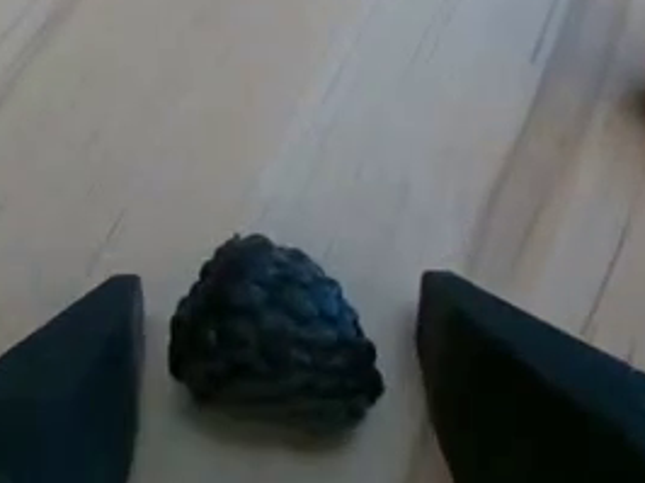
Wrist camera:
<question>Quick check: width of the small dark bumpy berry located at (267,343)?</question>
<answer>Probably around 2.5 centimetres.</answer>
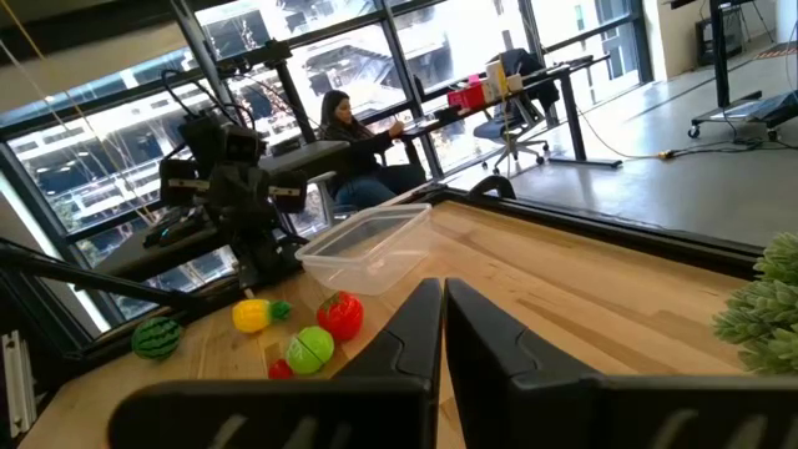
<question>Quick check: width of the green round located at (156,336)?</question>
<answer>Probably around 6.5 centimetres.</answer>
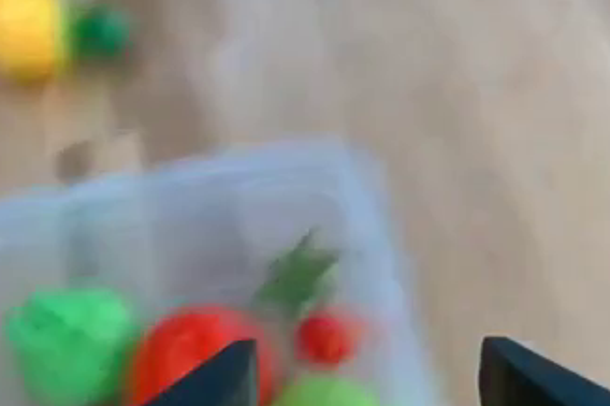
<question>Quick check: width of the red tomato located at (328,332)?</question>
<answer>Probably around 2.8 centimetres.</answer>
